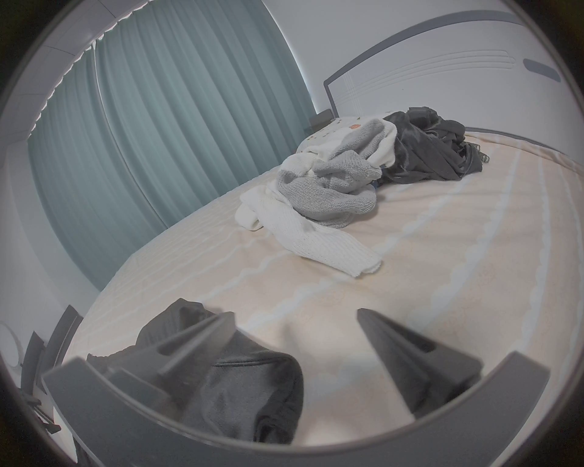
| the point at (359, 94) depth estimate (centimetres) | 67.3 |
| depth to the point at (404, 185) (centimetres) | 23.1 |
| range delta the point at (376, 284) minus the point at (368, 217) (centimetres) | -8.0 |
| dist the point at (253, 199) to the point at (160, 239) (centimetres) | 87.7 |
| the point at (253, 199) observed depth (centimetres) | 27.7 |
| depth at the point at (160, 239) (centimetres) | 77.7 |
